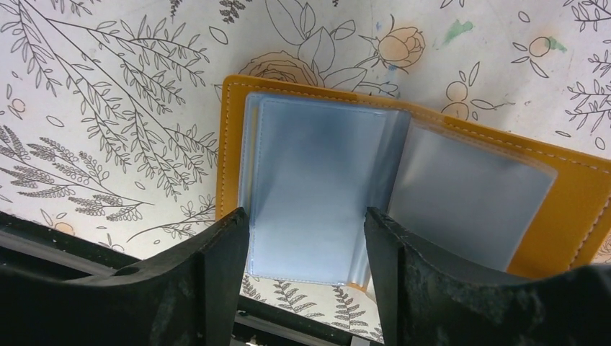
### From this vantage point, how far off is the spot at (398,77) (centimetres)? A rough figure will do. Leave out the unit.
13

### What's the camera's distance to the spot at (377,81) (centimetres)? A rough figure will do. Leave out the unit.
14

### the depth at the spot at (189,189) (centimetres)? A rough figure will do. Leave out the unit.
16

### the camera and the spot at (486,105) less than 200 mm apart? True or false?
true

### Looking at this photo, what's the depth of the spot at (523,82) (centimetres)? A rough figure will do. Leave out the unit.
13

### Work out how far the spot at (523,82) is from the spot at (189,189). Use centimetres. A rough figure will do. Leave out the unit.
16

